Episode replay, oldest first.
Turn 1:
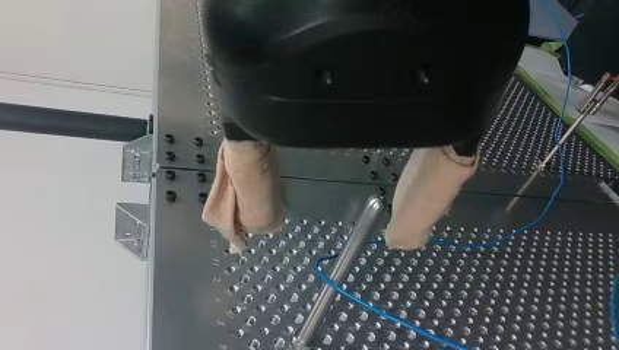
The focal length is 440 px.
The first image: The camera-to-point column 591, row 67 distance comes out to 1.243 metres.
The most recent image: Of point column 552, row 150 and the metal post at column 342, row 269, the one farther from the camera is point column 552, row 150.
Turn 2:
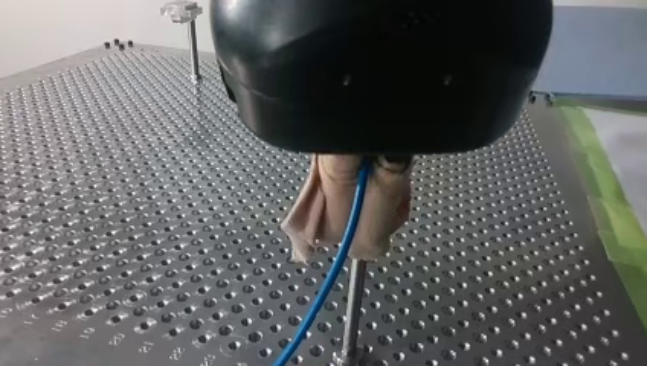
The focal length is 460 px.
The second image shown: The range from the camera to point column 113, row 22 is 1.366 metres.
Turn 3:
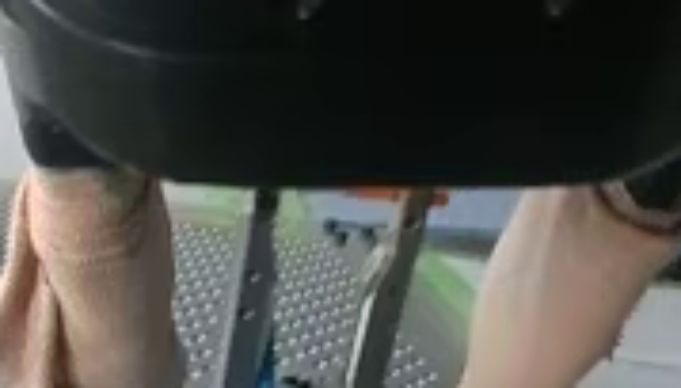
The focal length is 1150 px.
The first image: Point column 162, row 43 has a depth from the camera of 0.646 metres.
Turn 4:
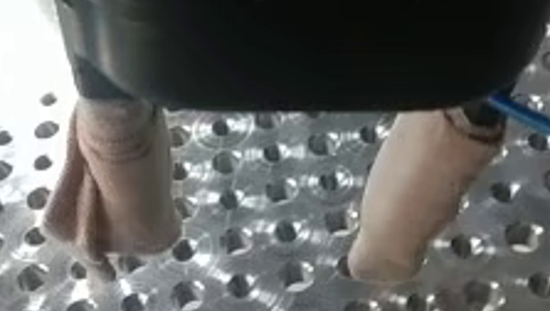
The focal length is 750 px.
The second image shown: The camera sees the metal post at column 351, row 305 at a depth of 0.260 metres.
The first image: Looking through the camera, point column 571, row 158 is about 0.790 metres away.
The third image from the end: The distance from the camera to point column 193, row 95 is 0.679 metres.
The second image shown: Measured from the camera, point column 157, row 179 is 0.463 metres away.
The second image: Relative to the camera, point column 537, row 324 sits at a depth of 0.322 metres.
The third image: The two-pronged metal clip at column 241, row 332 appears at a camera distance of 0.202 metres.
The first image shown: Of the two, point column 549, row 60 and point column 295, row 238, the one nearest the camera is point column 295, row 238.
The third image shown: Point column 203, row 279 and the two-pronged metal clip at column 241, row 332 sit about 0.492 metres from each other.
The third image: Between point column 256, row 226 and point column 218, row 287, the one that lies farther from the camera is point column 218, row 287.
